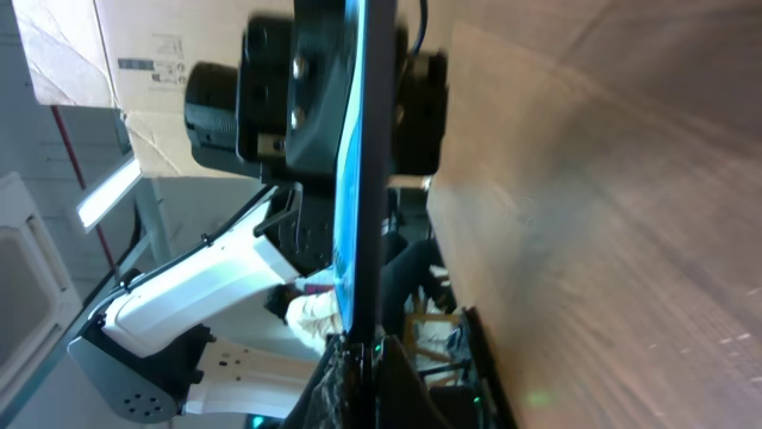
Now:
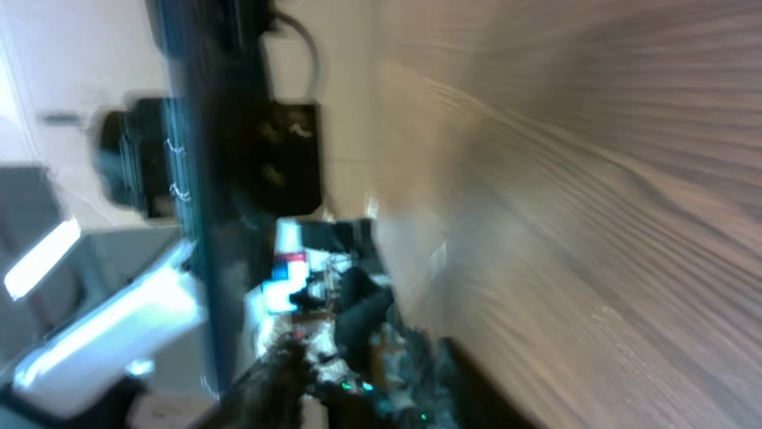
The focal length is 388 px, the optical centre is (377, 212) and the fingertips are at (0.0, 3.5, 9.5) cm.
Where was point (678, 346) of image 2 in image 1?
out of view
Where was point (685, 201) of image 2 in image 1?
out of view
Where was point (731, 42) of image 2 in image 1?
out of view
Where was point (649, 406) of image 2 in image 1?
out of view
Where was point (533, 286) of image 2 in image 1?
[631, 290]
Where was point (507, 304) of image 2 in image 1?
[592, 302]
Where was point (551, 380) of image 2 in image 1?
[639, 389]
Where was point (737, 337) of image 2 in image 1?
out of view
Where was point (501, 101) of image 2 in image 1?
[617, 81]
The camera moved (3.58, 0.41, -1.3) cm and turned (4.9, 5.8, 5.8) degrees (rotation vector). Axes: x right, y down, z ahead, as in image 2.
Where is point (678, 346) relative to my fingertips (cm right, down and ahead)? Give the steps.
Same point in image 1: out of view, so can't triangulate
Depth ≈ 17.8 cm
Right of the camera ≈ 14.0 cm
Down from the camera ≈ 6.2 cm
From the fingertips = (right, down, depth) - fingertips = (14.0, 6.2, 17.8) - (0.0, 3.5, 9.5) = (14.0, 2.7, 8.3) cm
Would closing now pinch that exact spot? no
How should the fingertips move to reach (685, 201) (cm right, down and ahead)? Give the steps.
Same point in image 1: out of view, so can't triangulate
Depth ≈ 16.9 cm
Right of the camera ≈ 13.6 cm
Down from the camera ≈ -0.5 cm
From the fingertips = (right, down, depth) - fingertips = (13.6, -0.5, 16.9) - (0.0, 3.5, 9.5) = (13.6, -4.0, 7.4) cm
Would closing now pinch that exact spot? no
